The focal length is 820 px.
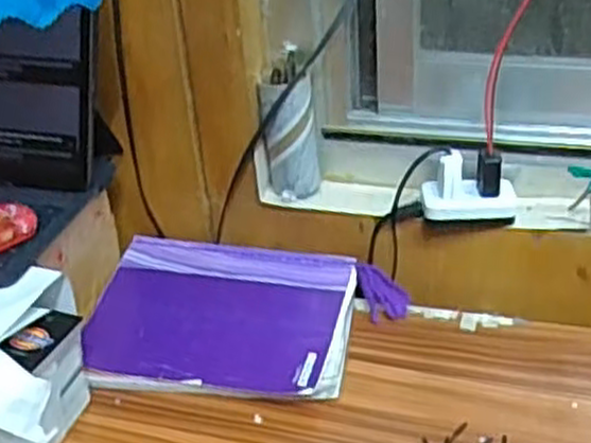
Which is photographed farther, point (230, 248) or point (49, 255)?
point (230, 248)

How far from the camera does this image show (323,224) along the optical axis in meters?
0.69

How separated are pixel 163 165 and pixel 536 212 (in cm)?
31.3

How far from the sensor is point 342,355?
2.044ft

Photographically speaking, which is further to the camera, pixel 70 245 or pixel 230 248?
pixel 230 248

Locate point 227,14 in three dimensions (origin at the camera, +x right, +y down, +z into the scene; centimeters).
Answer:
(-5.1, -15.4, 61.4)

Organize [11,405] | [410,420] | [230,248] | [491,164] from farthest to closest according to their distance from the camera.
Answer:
[230,248], [491,164], [410,420], [11,405]

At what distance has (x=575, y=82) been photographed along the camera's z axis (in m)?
0.71

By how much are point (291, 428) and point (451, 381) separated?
12.6 cm

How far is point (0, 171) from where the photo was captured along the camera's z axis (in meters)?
0.68

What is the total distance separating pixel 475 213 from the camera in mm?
640

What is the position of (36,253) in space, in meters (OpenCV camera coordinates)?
(-0.188, 0.024, 0.601)

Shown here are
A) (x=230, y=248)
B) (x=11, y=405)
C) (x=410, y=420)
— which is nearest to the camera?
(x=11, y=405)

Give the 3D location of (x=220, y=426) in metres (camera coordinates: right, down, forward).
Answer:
(-0.053, 0.144, 0.579)

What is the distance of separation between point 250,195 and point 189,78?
110 mm

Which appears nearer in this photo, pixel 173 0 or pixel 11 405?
pixel 11 405

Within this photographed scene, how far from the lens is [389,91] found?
0.70 metres

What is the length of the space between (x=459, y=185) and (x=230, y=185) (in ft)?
0.62

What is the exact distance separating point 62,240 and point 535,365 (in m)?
0.37

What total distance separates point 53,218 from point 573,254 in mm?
399

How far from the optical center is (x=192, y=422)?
1.919 ft

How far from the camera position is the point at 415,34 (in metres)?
0.67

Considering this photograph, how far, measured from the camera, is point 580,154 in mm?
679
